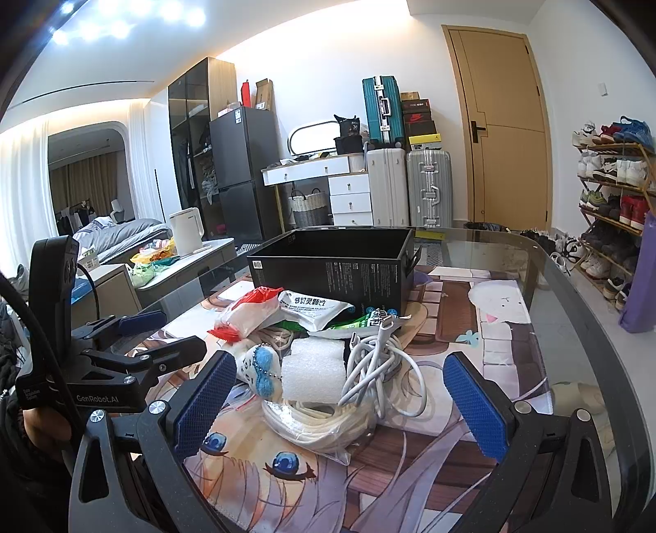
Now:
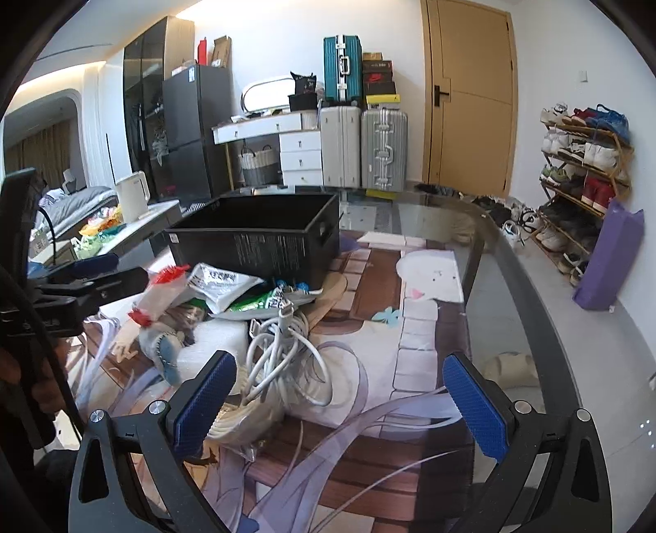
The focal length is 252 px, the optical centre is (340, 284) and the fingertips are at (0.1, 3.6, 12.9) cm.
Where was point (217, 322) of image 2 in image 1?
[314, 339]
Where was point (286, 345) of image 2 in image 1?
[382, 359]
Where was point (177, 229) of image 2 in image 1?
[259, 256]
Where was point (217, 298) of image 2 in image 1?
[313, 318]
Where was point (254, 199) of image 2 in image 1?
[332, 232]
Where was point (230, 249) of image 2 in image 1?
[319, 275]
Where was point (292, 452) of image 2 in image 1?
[397, 461]
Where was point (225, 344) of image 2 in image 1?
[328, 359]
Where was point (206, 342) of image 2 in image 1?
[307, 354]
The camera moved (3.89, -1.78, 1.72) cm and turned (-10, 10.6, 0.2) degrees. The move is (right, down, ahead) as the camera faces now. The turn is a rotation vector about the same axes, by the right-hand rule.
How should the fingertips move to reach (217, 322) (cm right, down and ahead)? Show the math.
Same point in image 1: (314, 339)
Lens distortion: too large to triangulate
Depth by eye ≈ 17.8 cm
Right of the camera ≈ -9.6 cm
Down from the camera ≈ 3.0 cm
Offset = (right, down, depth) - fingertips = (-9.6, 3.0, 17.8) - (0.1, 3.6, 12.9) = (-9.7, -0.6, 4.9) cm
Would the fingertips close on that exact spot? no
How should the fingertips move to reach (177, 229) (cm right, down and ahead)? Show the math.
Same point in image 1: (259, 256)
Lens distortion: too large to triangulate
Depth by eye ≈ 23.2 cm
Right of the camera ≈ -18.0 cm
Down from the camera ≈ -6.0 cm
Offset = (right, down, depth) - fingertips = (-18.0, -6.0, 23.2) - (0.1, 3.6, 12.9) = (-18.1, -9.6, 10.3) cm
Would the fingertips close on that exact spot? no
